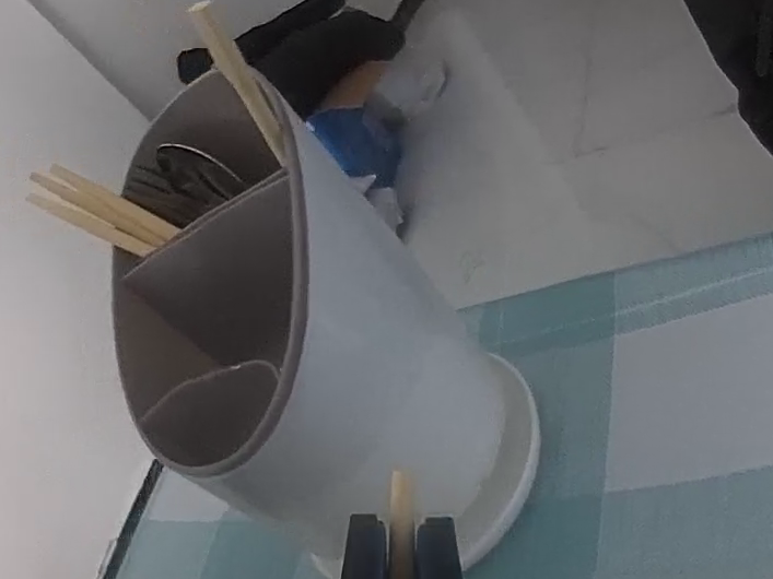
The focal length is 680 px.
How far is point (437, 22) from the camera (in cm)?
205.1
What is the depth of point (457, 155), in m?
1.384
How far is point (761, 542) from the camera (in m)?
0.184
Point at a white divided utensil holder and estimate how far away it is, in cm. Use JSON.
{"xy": [290, 358], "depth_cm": 17.6}
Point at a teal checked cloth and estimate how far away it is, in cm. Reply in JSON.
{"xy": [770, 511], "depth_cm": 18.8}
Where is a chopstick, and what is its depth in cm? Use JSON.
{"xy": [223, 48], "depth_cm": 15.8}
